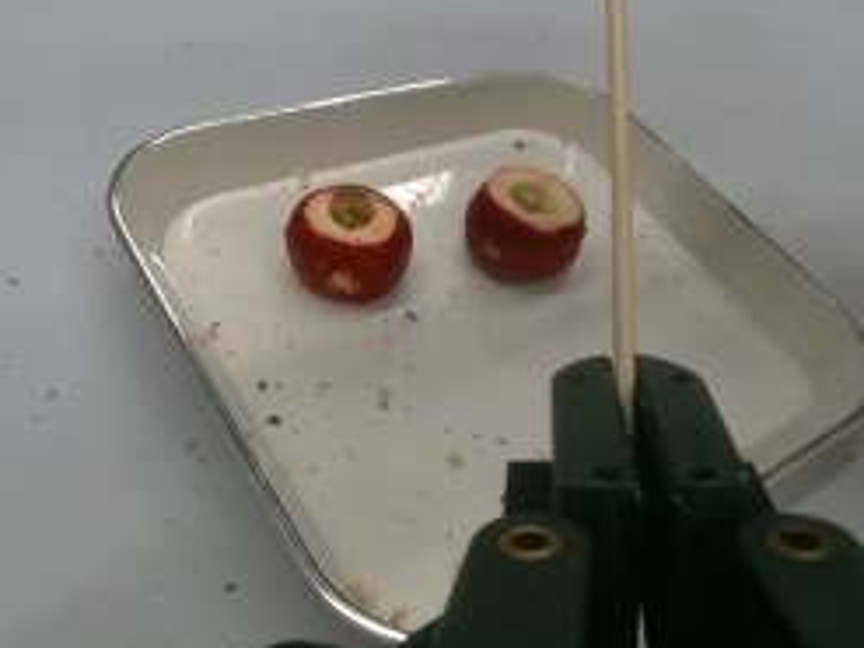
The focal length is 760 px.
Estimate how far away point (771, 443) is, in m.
0.187
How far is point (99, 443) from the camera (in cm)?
15.1
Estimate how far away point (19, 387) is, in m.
0.155
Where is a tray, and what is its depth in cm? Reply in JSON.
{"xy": [379, 397], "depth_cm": 16.9}
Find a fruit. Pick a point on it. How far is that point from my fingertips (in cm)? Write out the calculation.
Where the fingertips would meet: pixel (607, 428), depth ≈ 11.4 cm
Fruit: pixel (522, 211), depth ≈ 19.0 cm
Ahead = object depth − fingertip depth = 19.0 − 11.4 = 7.6 cm
Right of the fingertips ≈ -1.5 cm
Down from the fingertips ≈ -4.9 cm
Total distance = √(ahead² + right² + down²) = √(7.6² + (-1.5)² + (-4.9)²) = 9.2 cm
